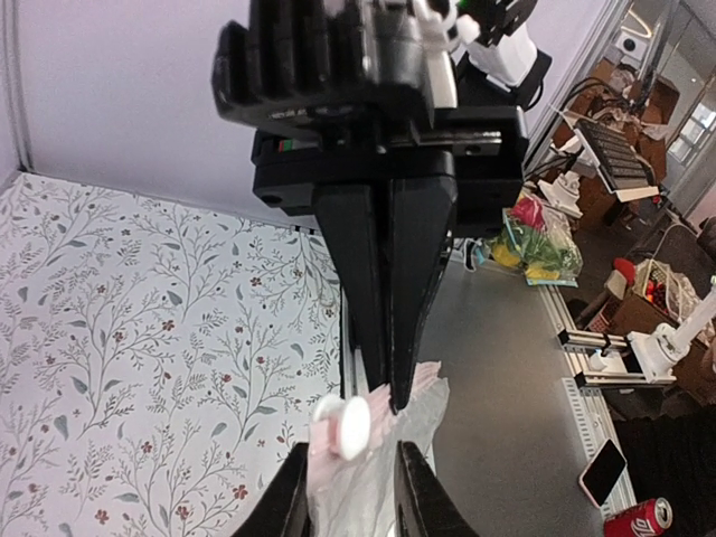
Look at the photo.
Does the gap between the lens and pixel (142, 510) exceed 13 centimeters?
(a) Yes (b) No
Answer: (a)
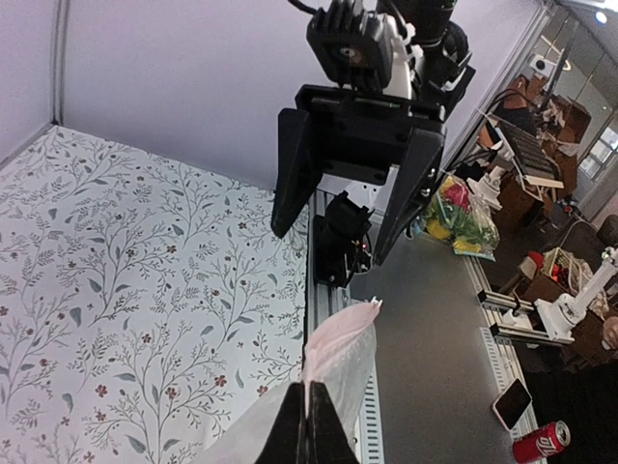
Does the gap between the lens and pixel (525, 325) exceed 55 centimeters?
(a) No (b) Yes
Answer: (b)
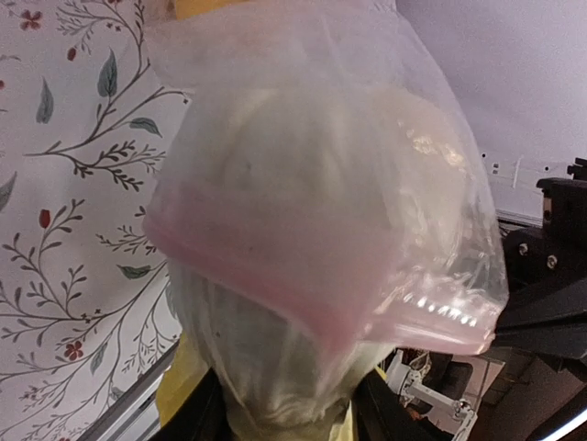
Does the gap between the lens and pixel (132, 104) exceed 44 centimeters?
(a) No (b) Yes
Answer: (a)
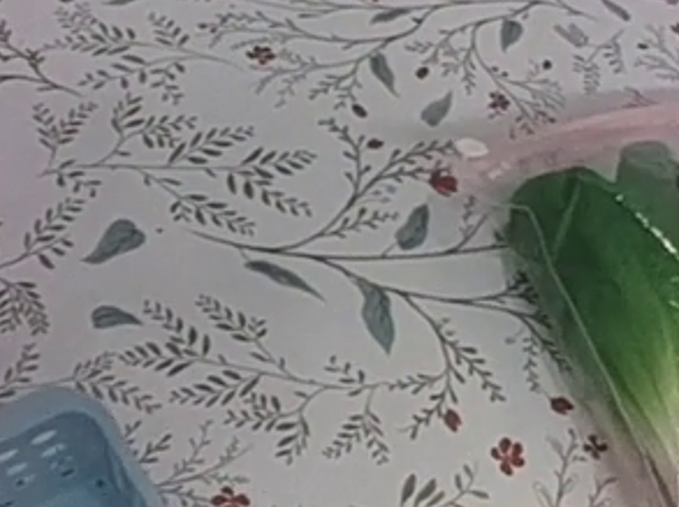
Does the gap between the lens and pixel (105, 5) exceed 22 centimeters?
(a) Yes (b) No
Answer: (a)
